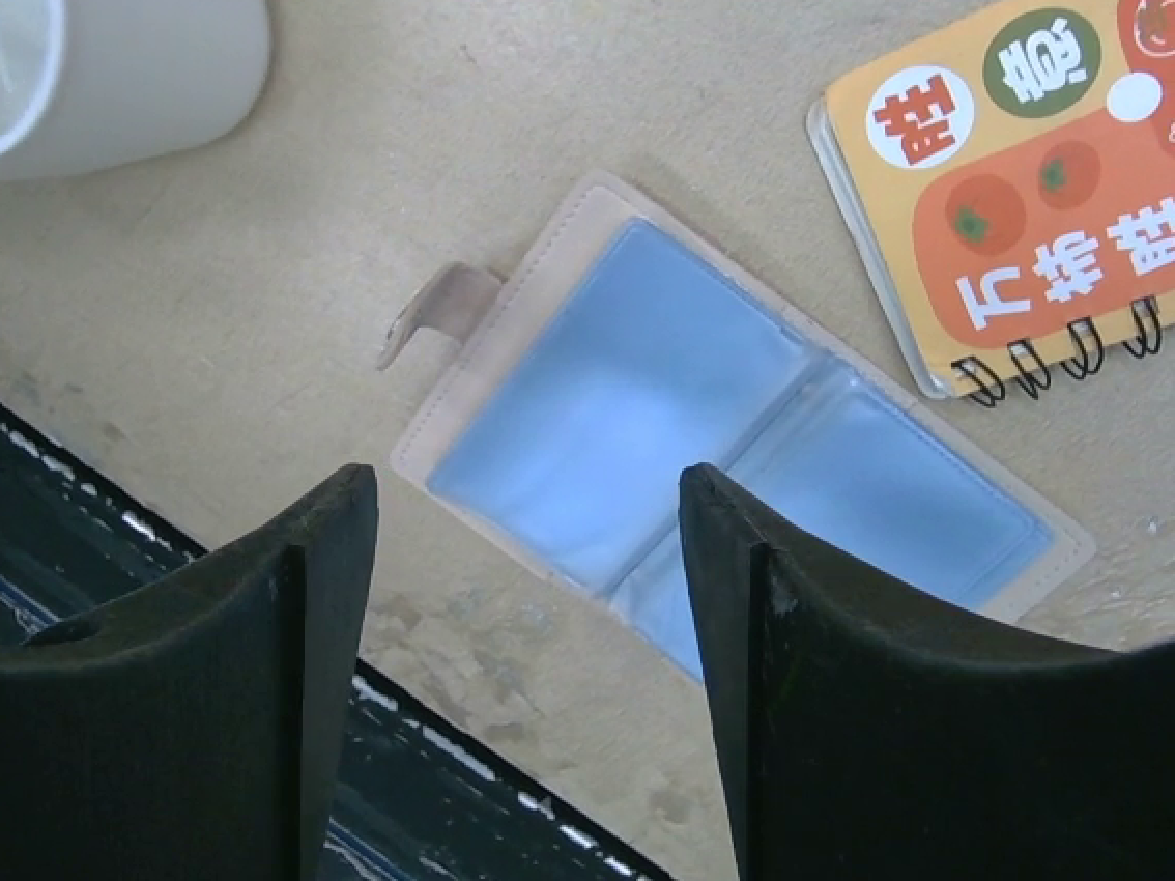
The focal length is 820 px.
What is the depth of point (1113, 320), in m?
0.179
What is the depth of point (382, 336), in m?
0.240
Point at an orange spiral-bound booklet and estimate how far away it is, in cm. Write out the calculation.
Position in the image: (1018, 158)
Edges: (986, 6), (1137, 354)
Size in pixels = sqrt((1137 - 986)^2 + (354 - 6)^2) = 379 px
Real size ≈ 8.8 cm
Depth = focal length * real size / size in pixels = 820 * 8.8 / 379 = 19.0 cm
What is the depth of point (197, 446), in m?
0.268
